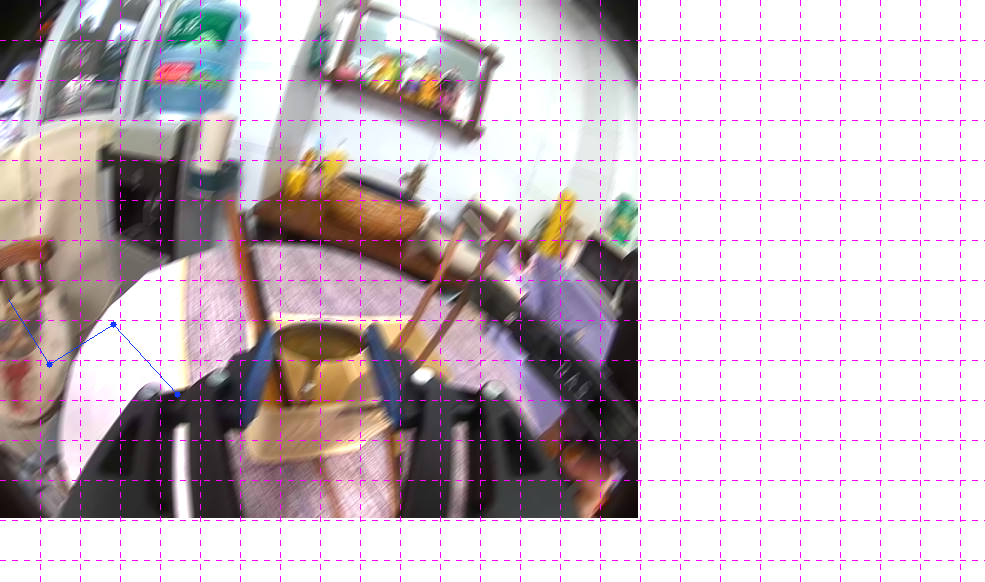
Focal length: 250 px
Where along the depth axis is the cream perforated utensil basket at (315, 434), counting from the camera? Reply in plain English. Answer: From where the picture was taken, the cream perforated utensil basket at (315, 434) is about 14.5 centimetres away.
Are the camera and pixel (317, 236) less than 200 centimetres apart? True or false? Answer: True
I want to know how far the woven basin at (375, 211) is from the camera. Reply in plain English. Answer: The woven basin at (375, 211) is at a depth of 72.7 centimetres.
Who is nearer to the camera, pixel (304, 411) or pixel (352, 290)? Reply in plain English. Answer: Between pixel (304, 411) and pixel (352, 290), the one closer to the camera is pixel (304, 411).
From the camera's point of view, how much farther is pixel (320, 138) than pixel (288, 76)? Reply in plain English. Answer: The range offset of pixel (320, 138) beyond pixel (288, 76) is 40.4 centimetres.
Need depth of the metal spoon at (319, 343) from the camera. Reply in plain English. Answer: Seen from the camera, the metal spoon at (319, 343) lies at a depth of 11.9 centimetres.
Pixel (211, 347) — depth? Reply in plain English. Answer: The image puts pixel (211, 347) at a depth of 28.6 centimetres.
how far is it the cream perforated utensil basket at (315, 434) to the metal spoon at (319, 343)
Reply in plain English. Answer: A straight line from the cream perforated utensil basket at (315, 434) to the metal spoon at (319, 343) would be 8.5 centimetres long.
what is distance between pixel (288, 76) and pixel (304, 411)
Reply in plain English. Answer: Straight-line distance, pixel (288, 76) to pixel (304, 411): 83.5 centimetres.
